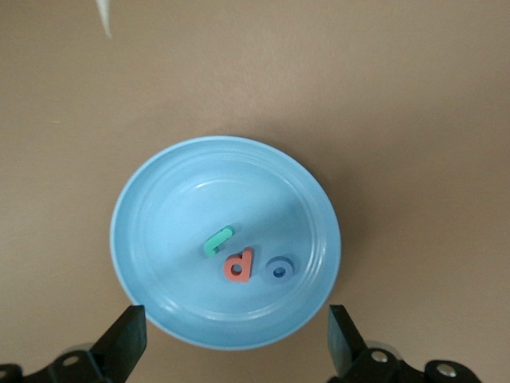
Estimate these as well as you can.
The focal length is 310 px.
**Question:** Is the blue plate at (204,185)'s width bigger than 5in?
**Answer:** Yep.

